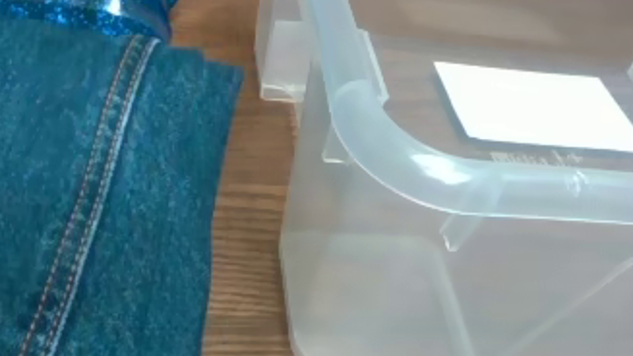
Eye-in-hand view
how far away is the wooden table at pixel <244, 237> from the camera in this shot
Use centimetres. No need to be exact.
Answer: 28
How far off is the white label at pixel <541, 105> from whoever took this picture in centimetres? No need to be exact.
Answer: 41
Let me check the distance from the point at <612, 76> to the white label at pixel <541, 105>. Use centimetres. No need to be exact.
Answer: 8
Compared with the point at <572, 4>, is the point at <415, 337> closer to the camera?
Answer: Yep.
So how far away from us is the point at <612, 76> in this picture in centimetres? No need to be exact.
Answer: 46
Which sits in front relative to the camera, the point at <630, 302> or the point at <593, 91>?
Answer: point at <630, 302>
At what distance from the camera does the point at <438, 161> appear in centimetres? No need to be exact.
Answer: 14
